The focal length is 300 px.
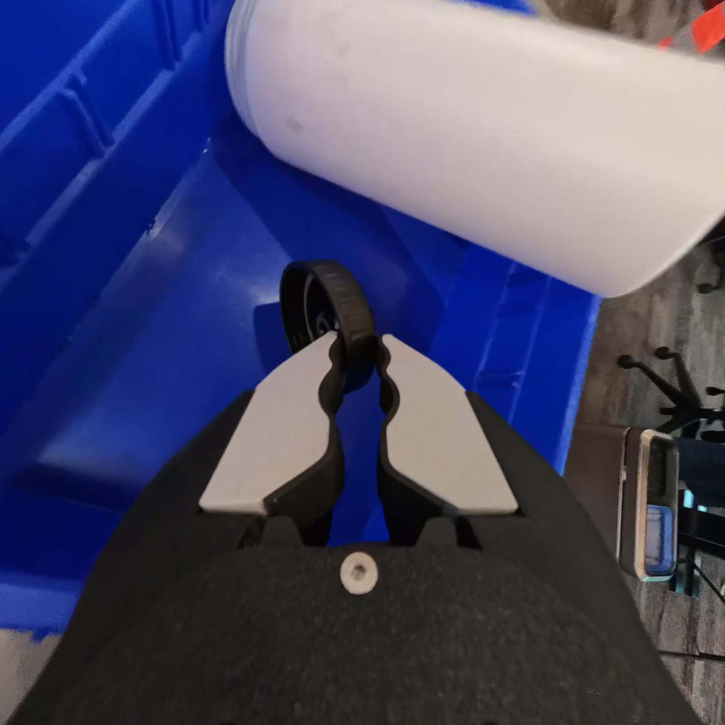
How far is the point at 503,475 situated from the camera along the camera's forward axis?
6.9 cm

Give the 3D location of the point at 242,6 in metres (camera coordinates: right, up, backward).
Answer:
(-0.050, 0.150, -0.128)

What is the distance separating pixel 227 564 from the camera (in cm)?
5.0

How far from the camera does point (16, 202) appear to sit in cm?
8.8

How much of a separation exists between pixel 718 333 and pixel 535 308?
3047mm

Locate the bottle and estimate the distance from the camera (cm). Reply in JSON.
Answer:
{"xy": [451, 129], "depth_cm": 10.9}

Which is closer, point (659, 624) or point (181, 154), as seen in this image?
point (181, 154)

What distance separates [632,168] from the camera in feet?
0.300

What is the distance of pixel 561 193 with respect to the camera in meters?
0.103

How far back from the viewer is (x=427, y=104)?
0.108 metres

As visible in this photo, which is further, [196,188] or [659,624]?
[659,624]

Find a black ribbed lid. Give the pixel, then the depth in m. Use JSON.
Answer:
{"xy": [345, 310], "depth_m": 0.119}

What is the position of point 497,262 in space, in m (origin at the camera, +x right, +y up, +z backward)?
(0.093, 0.069, -0.210)

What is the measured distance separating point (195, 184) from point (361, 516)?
217 mm

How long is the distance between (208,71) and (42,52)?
0.085 m

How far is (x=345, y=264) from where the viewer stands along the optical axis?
0.202 meters

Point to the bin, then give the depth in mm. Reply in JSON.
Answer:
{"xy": [118, 274], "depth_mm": 148}

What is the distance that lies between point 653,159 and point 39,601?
0.740ft

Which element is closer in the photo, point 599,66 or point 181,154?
point 599,66

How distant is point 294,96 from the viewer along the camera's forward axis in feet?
0.418
